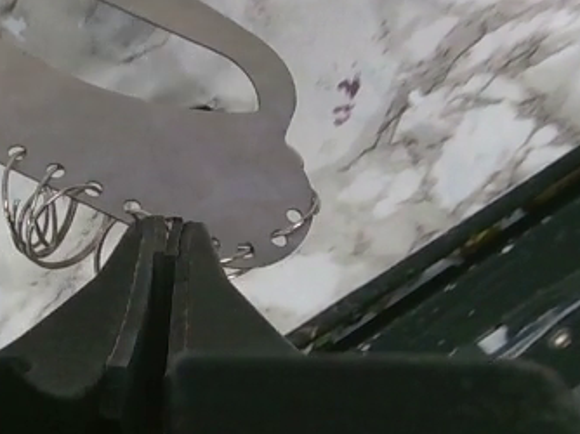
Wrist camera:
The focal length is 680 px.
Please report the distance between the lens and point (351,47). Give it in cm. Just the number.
26.9
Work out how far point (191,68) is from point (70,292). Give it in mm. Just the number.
97
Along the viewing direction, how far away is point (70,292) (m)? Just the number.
0.256
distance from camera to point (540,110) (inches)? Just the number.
13.0
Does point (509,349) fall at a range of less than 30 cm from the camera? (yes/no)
No
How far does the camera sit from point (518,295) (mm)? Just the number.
379
